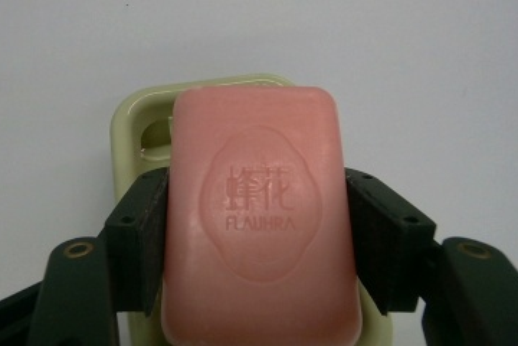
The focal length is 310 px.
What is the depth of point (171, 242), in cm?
7.8
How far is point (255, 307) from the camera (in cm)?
7.2
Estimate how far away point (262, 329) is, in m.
0.071
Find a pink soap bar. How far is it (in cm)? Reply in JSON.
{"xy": [261, 280], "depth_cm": 7.3}
